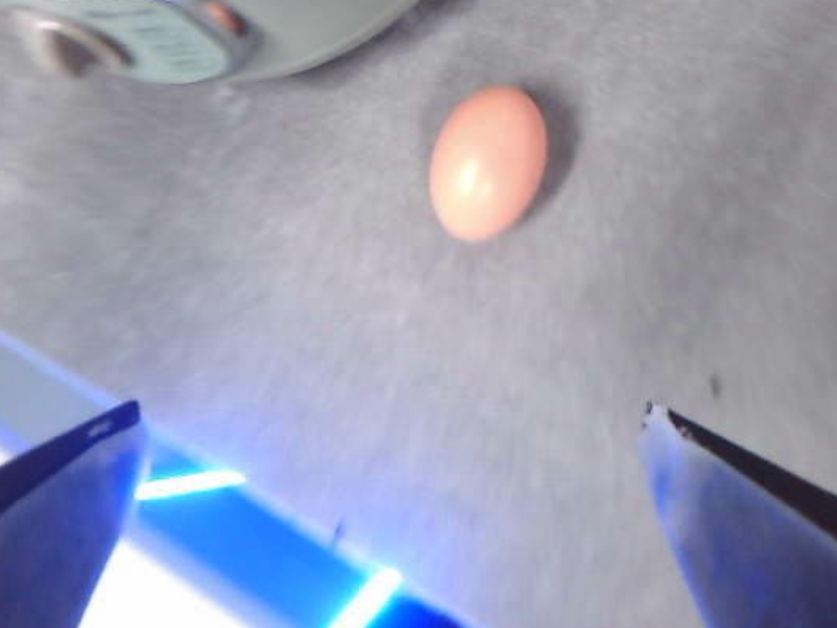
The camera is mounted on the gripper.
To line the gripper up with the egg at pixel (488, 162), it needs to move 34 mm to the right.
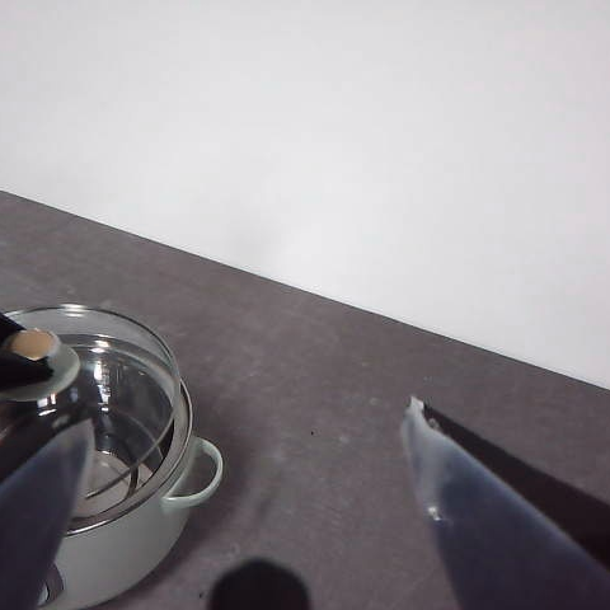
To line the gripper up with the pot at pixel (179, 488), it needs to move 60 mm to the left.
